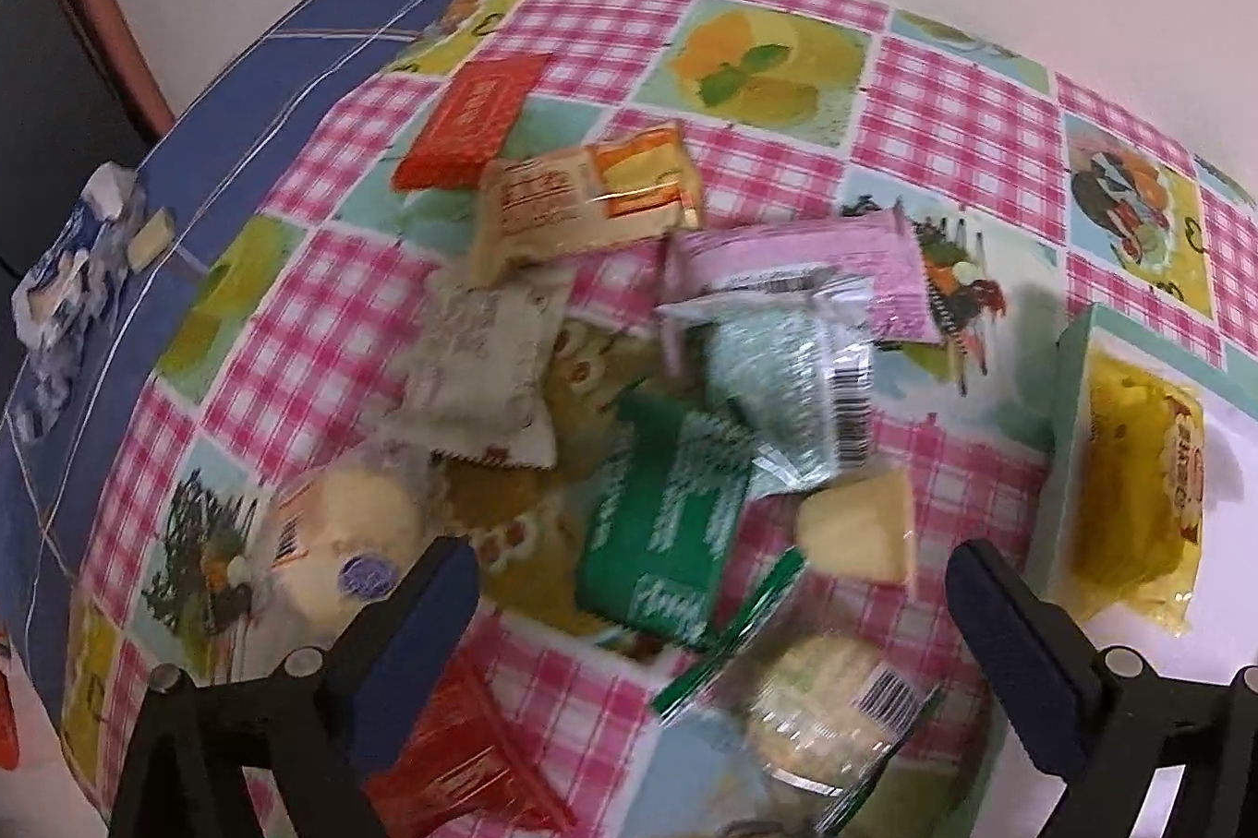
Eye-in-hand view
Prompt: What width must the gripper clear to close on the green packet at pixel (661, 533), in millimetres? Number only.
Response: 39

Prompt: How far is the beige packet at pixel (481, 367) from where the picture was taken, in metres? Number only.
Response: 0.188

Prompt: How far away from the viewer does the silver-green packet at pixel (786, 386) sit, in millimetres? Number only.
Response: 168

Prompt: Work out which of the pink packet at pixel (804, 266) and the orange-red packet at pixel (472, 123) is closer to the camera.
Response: pink packet

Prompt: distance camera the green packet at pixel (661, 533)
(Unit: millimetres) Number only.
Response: 152

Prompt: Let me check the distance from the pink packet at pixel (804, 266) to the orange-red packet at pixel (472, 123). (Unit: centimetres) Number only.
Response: 19.0

